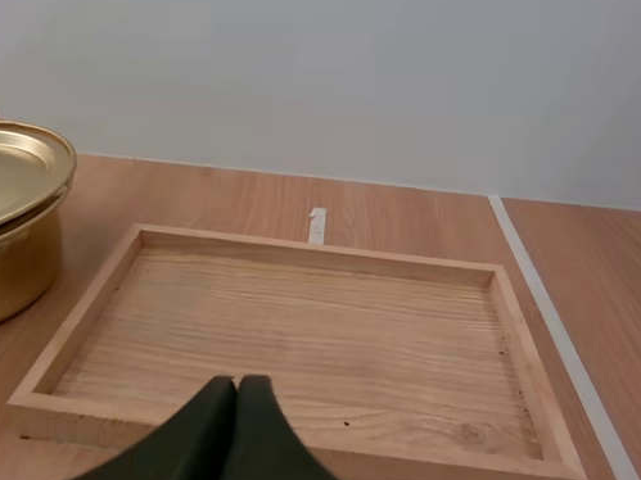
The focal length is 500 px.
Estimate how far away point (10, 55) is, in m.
0.440
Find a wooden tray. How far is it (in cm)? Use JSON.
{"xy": [400, 358], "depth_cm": 28.6}
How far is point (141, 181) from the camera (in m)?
0.454
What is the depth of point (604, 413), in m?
0.273
